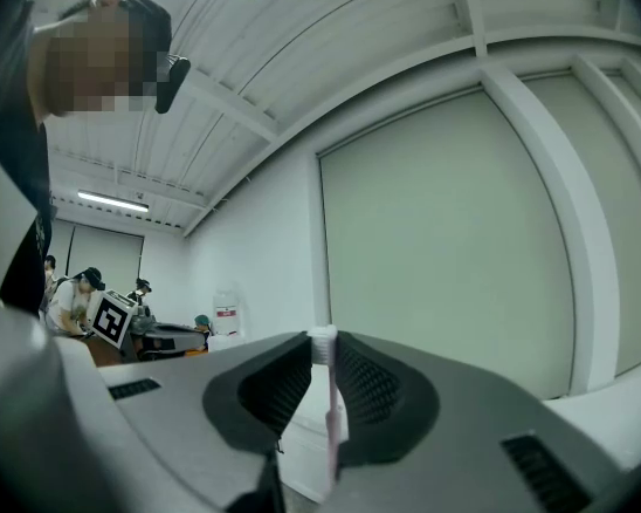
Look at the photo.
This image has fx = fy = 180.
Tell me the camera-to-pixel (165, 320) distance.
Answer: 10.4ft
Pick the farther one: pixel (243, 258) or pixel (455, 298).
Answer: pixel (243, 258)
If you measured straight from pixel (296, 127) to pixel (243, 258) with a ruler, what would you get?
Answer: 4.8ft
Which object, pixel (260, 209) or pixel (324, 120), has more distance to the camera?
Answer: pixel (260, 209)
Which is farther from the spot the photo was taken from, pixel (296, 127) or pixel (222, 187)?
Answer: pixel (222, 187)
